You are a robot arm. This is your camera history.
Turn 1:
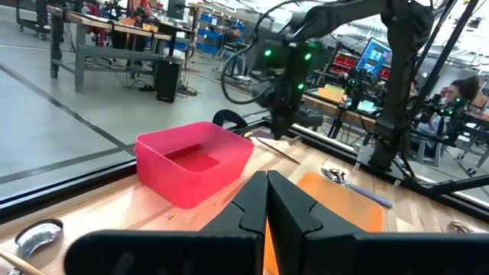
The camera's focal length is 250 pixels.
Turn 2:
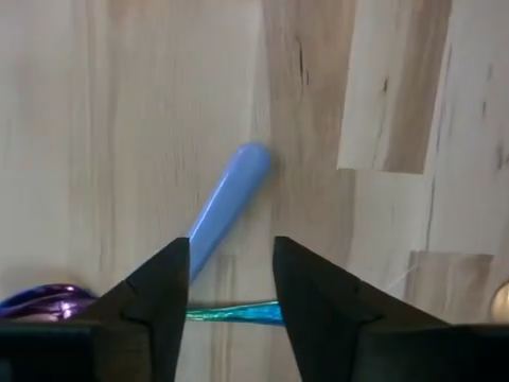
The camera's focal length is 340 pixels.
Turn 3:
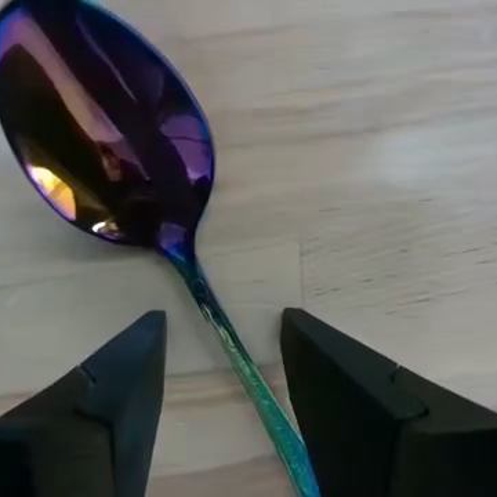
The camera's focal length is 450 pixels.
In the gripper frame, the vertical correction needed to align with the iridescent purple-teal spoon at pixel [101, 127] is 0.05 m up.
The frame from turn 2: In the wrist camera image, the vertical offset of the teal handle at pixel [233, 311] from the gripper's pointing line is 0.06 m down.
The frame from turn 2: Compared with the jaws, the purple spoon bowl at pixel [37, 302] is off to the left.
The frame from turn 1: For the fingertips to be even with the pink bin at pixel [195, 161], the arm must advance 0.34 m.
